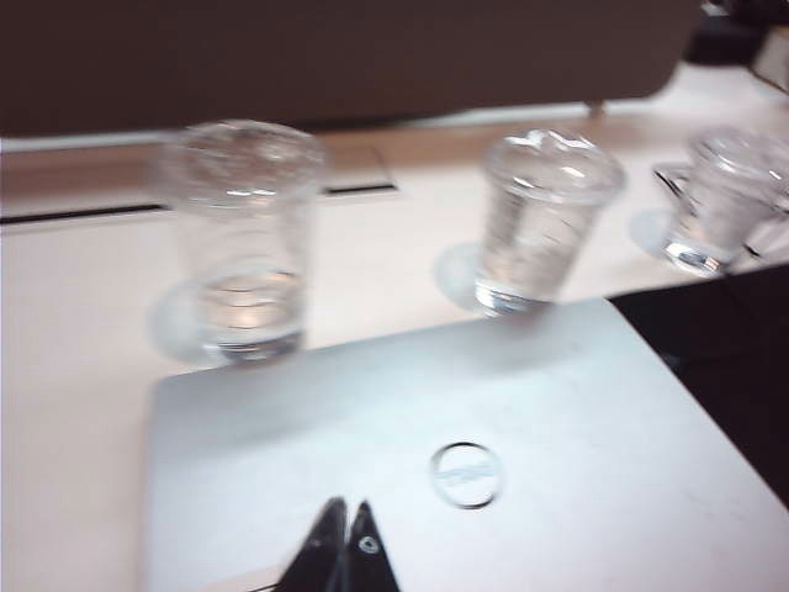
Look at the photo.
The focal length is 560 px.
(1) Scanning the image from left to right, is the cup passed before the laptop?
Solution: yes
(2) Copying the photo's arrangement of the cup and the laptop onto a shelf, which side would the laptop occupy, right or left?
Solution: right
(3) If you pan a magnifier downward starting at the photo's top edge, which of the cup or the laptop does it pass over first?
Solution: the cup
